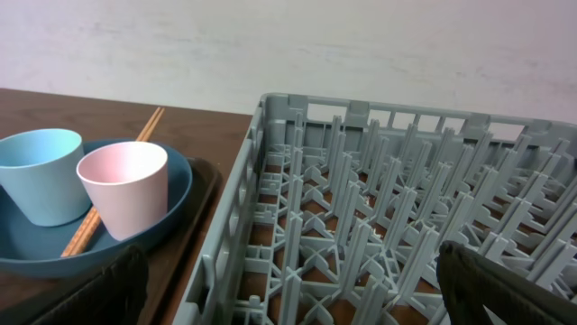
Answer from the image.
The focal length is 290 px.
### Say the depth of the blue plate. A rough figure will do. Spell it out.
Twenty-nine centimetres

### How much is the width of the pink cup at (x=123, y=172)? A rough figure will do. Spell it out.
Seven centimetres

